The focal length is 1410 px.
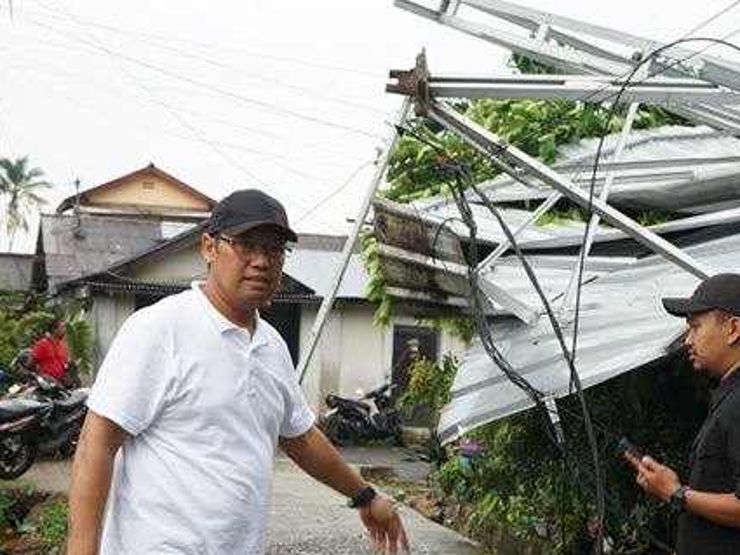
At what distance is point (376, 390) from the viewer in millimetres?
26091

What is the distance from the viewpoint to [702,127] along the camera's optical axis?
393 inches

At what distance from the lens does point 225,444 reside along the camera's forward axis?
11.9ft

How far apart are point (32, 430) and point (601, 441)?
889 centimetres

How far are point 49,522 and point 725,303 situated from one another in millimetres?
8059

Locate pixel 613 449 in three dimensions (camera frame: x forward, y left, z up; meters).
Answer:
(7.63, -1.32, -0.93)

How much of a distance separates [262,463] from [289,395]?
1.10 ft

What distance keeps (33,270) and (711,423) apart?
1339 inches

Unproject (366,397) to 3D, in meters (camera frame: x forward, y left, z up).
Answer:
(25.09, 0.06, -2.14)

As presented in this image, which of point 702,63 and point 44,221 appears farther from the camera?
point 44,221

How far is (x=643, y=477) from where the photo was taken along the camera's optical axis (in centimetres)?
424

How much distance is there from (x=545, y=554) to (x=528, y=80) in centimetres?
444

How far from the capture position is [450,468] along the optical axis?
1136cm

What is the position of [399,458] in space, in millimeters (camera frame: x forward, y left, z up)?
(22410, -470, -2878)

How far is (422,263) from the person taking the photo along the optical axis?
24.3 ft

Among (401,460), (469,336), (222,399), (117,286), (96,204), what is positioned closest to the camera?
(222,399)

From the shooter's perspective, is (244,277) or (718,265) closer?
(244,277)

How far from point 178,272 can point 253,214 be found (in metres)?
24.4

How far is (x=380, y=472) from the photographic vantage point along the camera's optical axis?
63.3ft

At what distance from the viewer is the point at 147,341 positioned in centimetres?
358

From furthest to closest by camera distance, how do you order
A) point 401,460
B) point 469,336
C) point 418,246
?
point 401,460
point 469,336
point 418,246

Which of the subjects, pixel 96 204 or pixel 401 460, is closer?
pixel 401 460

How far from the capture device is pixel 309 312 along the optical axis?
27729 mm
